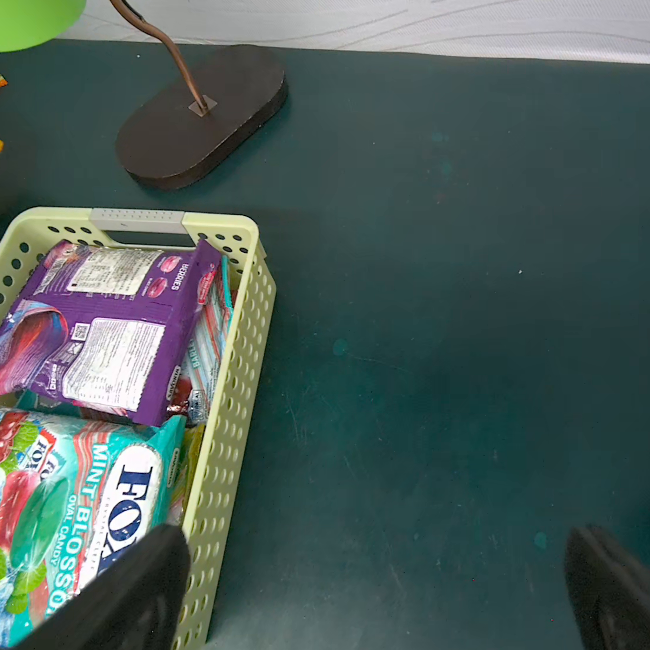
<question>Check the distance from my fingertips to the purple candy bag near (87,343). (in millimetres)</question>
<answer>Approximately 294mm.</answer>
